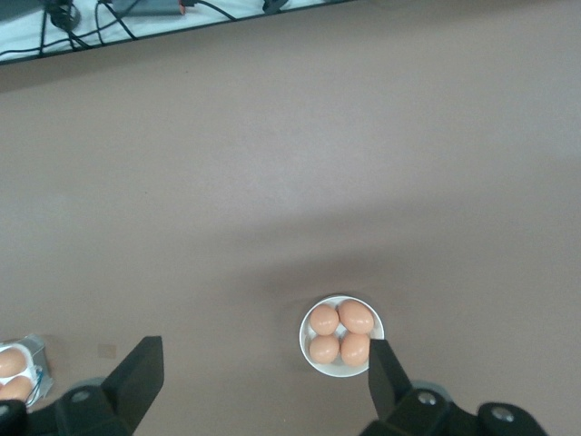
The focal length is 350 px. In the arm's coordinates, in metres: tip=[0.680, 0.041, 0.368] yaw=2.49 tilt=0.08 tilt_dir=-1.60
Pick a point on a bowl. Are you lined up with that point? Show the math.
Bowl: pixel (342, 331)
Where the gripper would land: (294, 246)
Error right in the picture ≈ 0.071 m
Error up in the picture ≈ -0.127 m
Picture right, in the arm's axes = (cos(yaw), sin(yaw)) = (cos(2.49), sin(2.49)) = (-0.795, 0.606)
Picture up, in the arm's axes = (-sin(yaw), cos(yaw)) = (-0.606, -0.795)
Move = error right * picture right + error up * picture up = 0.071 * (-0.795, 0.606) + (-0.127) * (-0.606, -0.795) = (0.021, 0.144) m
Target = tip + move = (0.680, 0.041) + (0.021, 0.144) = (0.701, 0.185) m
Distance to move = sqrt(0.021^2 + 0.144^2) = 0.146 m
Lined up (within 0.02 m)? 0.146 >= 0.02, so no
